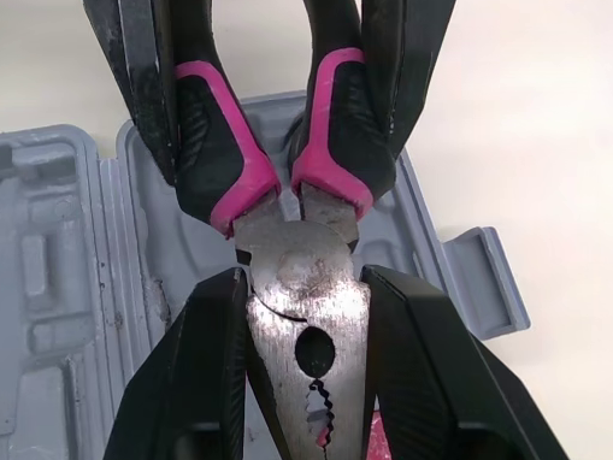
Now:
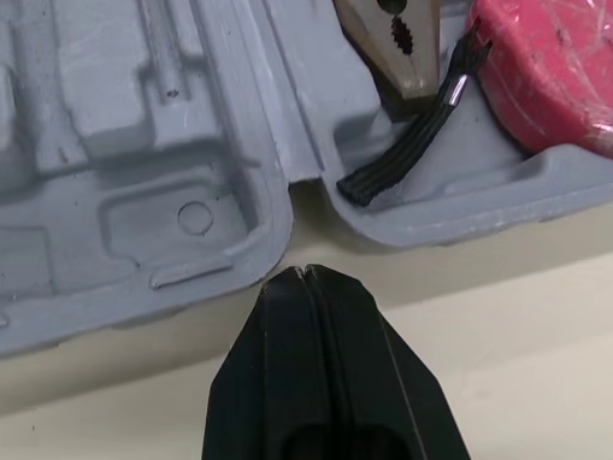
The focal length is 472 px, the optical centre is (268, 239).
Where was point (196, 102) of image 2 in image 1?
out of view
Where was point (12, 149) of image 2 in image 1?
out of view
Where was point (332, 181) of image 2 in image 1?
out of view
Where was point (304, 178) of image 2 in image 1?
out of view
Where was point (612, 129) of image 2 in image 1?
out of view
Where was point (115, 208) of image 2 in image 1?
out of view
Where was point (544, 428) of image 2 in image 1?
out of view
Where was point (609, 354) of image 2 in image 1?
out of view
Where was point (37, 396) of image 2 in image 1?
out of view
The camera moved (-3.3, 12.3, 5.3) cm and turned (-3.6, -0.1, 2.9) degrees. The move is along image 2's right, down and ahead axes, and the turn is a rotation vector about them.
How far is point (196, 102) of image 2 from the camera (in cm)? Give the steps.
Same point in image 1: out of view, so can't triangulate
Depth by eye ≈ 10.6 cm
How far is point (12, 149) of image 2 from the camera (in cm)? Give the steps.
Same point in image 1: out of view, so can't triangulate
Depth by eye ≈ 10.2 cm
